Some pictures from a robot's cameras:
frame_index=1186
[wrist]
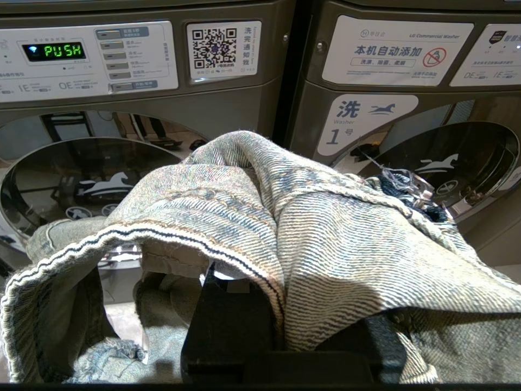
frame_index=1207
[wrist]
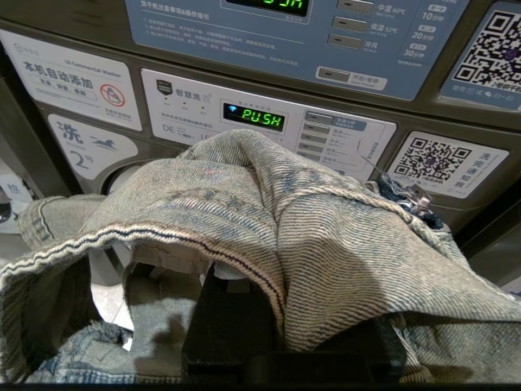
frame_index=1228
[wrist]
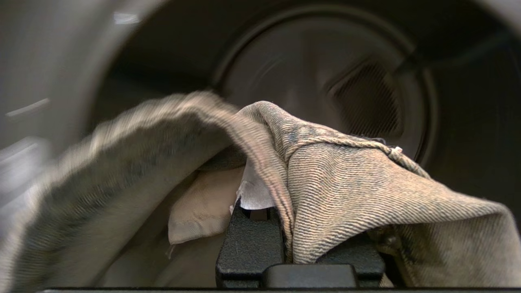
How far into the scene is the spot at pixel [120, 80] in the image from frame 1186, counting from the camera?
It's roughly 0.478 m from the lens.
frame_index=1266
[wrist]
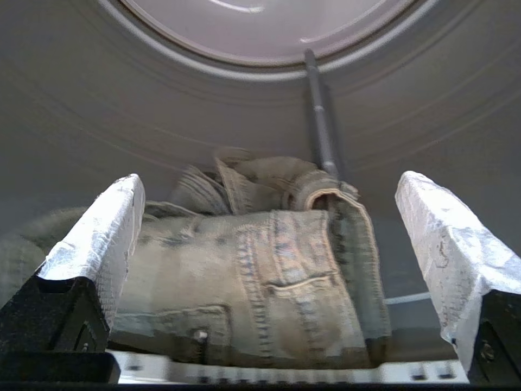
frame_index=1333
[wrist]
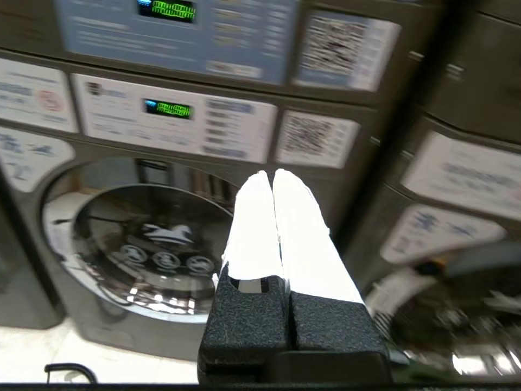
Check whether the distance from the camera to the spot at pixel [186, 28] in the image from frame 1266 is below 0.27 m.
no
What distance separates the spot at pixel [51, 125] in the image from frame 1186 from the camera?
That's 0.524 m.
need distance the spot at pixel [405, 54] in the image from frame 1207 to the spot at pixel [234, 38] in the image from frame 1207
Straight line: 0.151 m.
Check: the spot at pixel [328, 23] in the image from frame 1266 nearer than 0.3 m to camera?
no
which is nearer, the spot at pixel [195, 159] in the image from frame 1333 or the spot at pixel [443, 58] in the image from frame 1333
The spot at pixel [443, 58] in the image from frame 1333, by the look of it.
